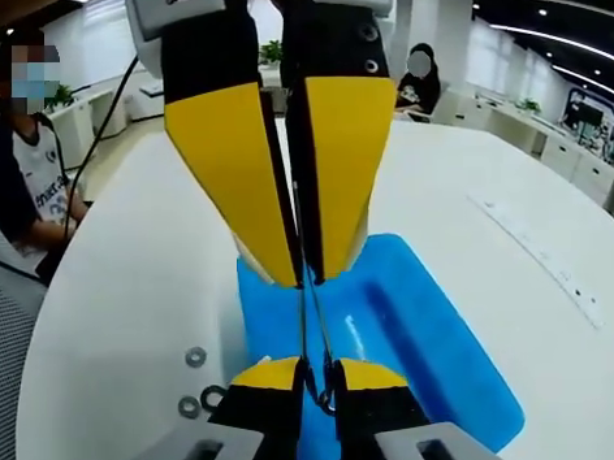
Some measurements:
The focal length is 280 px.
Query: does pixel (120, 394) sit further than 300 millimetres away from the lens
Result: No
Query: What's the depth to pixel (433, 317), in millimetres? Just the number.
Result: 158
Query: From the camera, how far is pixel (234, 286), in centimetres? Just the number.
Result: 22.3
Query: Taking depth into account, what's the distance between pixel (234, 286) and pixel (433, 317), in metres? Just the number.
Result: 0.157
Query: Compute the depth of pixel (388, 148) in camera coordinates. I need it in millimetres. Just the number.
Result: 524
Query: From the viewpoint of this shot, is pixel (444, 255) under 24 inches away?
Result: Yes
